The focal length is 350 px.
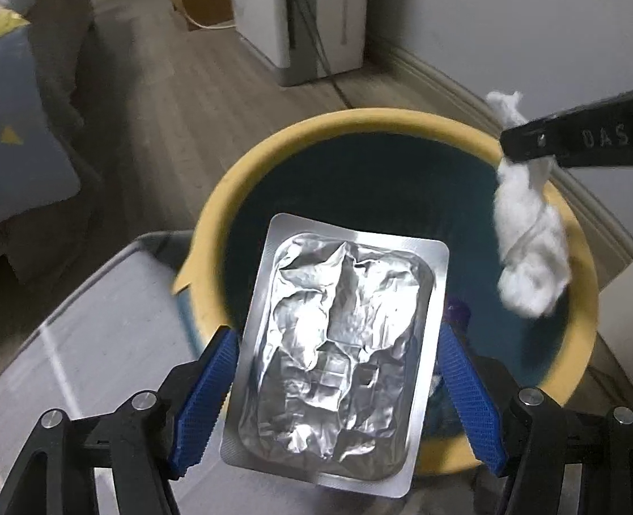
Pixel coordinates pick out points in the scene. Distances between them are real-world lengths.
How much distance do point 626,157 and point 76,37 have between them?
1.397m

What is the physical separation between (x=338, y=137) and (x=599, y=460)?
263mm

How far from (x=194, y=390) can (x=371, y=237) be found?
80 mm

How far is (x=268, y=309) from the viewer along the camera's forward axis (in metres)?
0.120

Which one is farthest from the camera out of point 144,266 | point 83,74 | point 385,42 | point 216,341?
point 83,74

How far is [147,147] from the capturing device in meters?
0.669

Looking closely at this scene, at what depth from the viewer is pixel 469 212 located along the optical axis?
295 mm

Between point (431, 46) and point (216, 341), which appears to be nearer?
point (216, 341)

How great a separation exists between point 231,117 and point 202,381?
72.6 centimetres

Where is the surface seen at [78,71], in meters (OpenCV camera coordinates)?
(-0.939, -0.693, 0.973)

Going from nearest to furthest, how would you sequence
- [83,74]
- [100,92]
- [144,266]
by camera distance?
1. [144,266]
2. [100,92]
3. [83,74]

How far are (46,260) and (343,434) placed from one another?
0.601 m

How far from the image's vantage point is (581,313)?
165 mm

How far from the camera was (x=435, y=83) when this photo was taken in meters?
0.678

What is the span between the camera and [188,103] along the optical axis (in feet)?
2.470

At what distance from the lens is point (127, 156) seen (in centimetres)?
65.6

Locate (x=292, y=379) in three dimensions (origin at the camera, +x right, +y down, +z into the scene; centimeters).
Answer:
(-0.8, 3.9, 10.8)

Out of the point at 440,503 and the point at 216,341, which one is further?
the point at 440,503

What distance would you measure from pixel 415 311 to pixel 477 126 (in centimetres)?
66.7

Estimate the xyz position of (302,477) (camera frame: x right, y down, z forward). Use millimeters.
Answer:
(-6, 74, 101)

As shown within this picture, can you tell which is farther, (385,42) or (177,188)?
(385,42)

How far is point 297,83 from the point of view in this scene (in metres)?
0.768

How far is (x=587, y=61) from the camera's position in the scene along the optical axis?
0.352 m
